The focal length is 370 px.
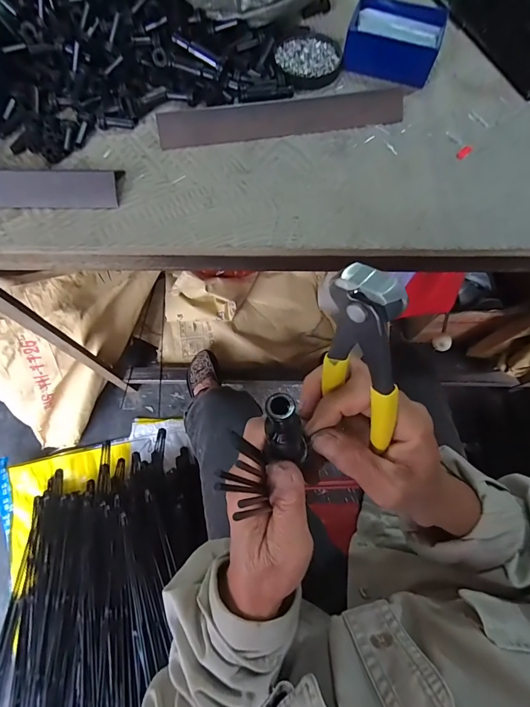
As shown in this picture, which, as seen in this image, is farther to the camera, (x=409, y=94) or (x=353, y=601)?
(x=409, y=94)

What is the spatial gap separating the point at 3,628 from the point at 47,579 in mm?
191

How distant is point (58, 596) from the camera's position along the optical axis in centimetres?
92.3

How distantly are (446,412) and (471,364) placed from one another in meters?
0.73

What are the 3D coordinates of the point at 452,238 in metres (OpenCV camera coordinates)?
(0.196, -0.121, 0.391)

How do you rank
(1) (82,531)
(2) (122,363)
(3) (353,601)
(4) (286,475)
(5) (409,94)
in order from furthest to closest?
(2) (122,363) → (1) (82,531) → (5) (409,94) → (3) (353,601) → (4) (286,475)

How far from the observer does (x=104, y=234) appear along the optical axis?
1.254 ft

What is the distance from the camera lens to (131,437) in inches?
43.61

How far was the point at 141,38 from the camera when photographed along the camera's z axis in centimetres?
43.8

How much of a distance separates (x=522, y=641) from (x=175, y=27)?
0.65m

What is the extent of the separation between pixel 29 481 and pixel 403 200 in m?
1.15

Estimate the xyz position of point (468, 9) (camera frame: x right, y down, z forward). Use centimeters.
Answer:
(28.7, -48.5, 51.6)

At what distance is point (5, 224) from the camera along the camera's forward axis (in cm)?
38.3

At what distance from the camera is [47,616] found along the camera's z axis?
36.21 inches

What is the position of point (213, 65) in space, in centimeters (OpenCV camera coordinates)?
(-6.1, -34.1, 43.2)

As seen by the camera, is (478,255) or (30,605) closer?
(478,255)

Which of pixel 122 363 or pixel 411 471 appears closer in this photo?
pixel 411 471

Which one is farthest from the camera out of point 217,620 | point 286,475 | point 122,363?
point 122,363

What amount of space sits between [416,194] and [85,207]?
35.6 cm

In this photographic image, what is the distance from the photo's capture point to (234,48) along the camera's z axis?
452mm

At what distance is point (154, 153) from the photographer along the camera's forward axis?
1.377 ft

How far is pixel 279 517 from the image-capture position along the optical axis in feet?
0.67

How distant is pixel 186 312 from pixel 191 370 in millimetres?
165
